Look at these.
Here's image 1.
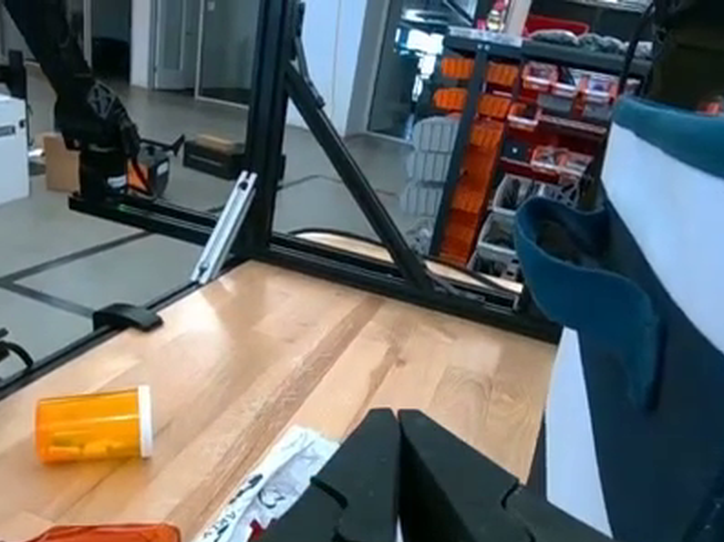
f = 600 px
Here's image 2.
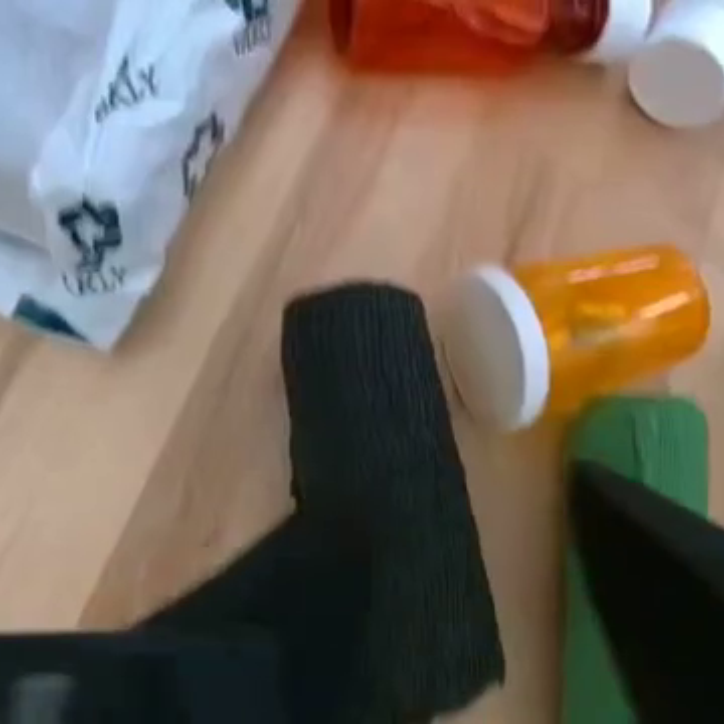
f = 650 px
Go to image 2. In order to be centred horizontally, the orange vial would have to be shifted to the left.
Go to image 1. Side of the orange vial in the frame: left.
